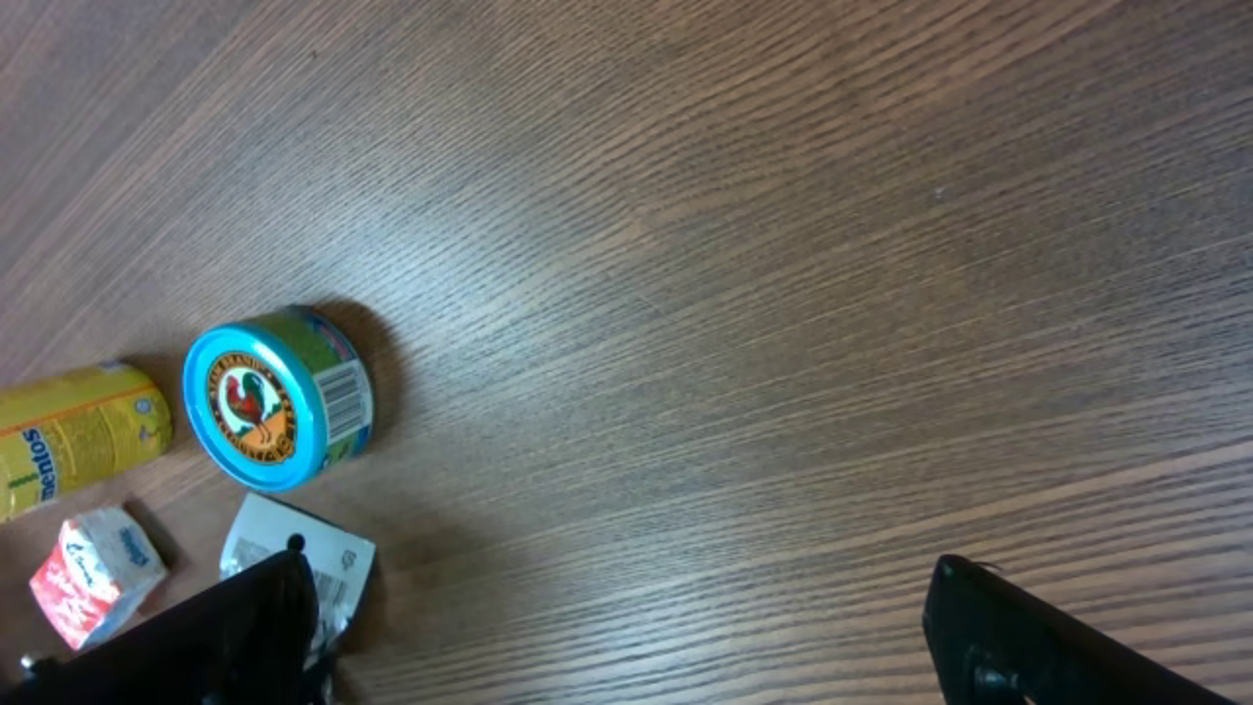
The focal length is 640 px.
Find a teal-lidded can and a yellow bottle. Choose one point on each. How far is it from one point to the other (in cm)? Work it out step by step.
Teal-lidded can: pixel (277, 380), depth ≈ 24.6 cm
Yellow bottle: pixel (85, 420), depth ≈ 28.7 cm
Difference across the image ≈ 11.2 cm
Depth difference = 28.7 - 24.6 = 4.1 cm
Total distance = √(difference across the image² + depth difference²) = √(11.2² + 4.1²) = 11.9 cm
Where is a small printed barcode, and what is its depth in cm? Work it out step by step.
Position in the image: (341, 382)
Edges: (338, 368), (352, 433)
Span in pixels = √((352 - 338)² + (433 - 368)²) = 66 px
Real span ≈ 2.8 cm
Distance from the camera = focal length · real span / span in pixels = 640 · 2.8 / 66 = 27.2 cm
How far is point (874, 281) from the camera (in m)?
0.193
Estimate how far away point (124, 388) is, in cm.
30.7
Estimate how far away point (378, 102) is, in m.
0.236
